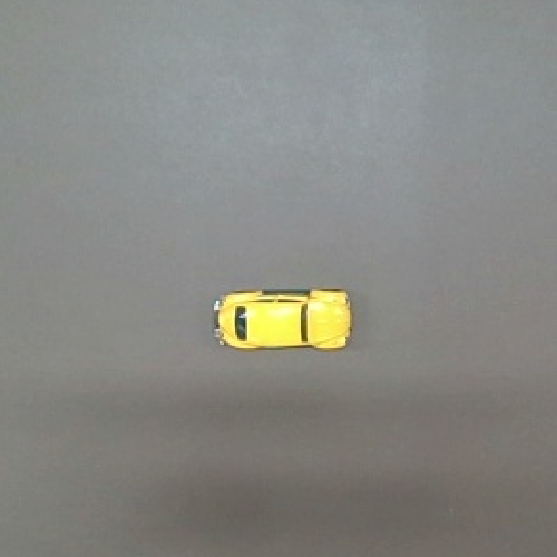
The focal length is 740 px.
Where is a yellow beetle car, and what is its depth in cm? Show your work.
Location: (265, 318)
Endpoints: (215, 319), (351, 319)
Size in pixels = 351 − 215 = 136 px
Real size ≈ 10.7 cm
Distance from the camera = focal length × real size / size in pixels = 740 × 10.7 / 136 = 58.2 cm
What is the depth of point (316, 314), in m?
0.57
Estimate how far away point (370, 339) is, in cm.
61.5
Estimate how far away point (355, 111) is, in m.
0.58
